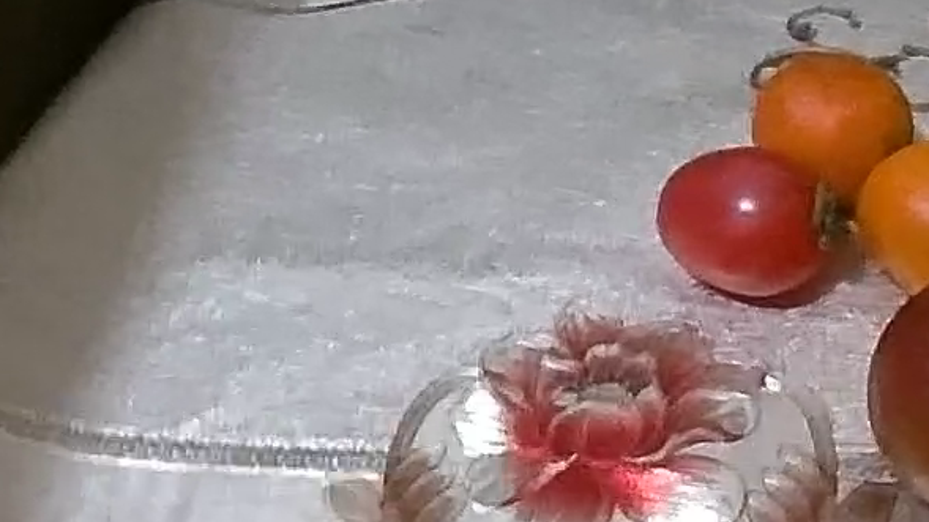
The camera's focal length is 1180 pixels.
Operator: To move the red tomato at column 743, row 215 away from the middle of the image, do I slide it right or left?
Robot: Right
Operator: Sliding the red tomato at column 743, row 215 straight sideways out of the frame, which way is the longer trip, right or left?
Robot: Left
